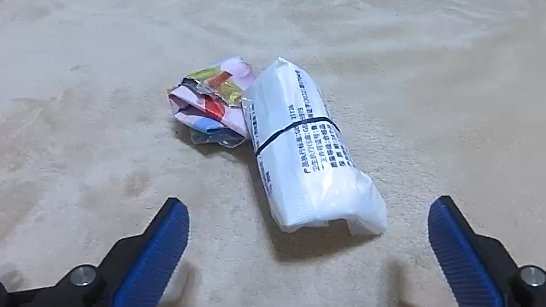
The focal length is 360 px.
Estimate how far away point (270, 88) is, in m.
0.159
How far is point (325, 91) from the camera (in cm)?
21.5
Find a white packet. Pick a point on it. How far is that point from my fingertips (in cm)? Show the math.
Where the fingertips would meet: at (308, 210), depth ~ 12.9 cm
White packet: at (315, 186), depth ~ 13.1 cm
Ahead = object depth - fingertip depth = 13.1 - 12.9 = 0.2 cm
Right of the fingertips ~ 0.2 cm
Down from the fingertips ~ -0.9 cm
Straight-line distance = sqrt(ahead**2 + right**2 + down**2) = sqrt(0.2**2 + 0.2**2 + (-0.9)**2) = 0.9 cm
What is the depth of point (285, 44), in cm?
25.1
